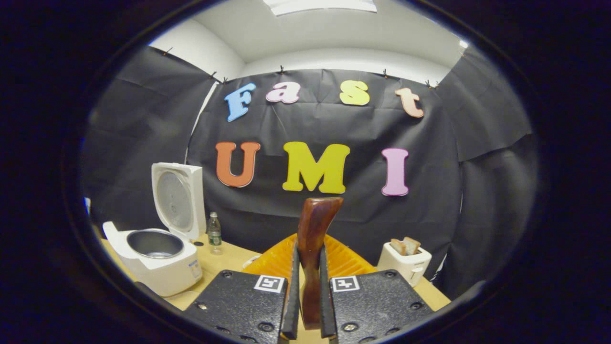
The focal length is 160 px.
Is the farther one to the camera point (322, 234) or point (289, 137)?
point (289, 137)

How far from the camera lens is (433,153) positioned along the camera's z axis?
71.9 centimetres

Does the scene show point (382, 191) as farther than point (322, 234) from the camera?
Yes

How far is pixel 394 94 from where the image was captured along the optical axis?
807 mm

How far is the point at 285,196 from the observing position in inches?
32.62

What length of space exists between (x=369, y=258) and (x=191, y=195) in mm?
944

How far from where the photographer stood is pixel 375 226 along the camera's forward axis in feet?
2.510

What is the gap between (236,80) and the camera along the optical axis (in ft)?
3.194

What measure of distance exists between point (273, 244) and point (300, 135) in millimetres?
732

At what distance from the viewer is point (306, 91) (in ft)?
2.912

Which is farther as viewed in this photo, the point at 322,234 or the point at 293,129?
the point at 293,129

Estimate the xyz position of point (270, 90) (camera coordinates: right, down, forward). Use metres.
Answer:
(-0.259, -0.701, 0.924)

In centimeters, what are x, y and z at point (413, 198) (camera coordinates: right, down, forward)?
(63.6, 15.1, 73.9)

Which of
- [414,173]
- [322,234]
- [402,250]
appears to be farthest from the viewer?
[414,173]

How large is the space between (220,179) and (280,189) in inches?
15.88

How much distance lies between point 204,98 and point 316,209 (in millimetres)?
1400

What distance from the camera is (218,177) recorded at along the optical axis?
86.4 centimetres

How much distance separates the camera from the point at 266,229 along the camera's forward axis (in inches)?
31.69

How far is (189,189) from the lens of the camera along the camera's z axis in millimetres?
295

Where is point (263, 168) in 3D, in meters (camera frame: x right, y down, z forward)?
(-0.246, -0.046, 0.851)

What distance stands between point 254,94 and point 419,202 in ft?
4.548

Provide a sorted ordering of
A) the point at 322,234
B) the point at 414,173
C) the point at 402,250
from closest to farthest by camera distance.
the point at 322,234
the point at 402,250
the point at 414,173

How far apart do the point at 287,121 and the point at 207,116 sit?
684mm
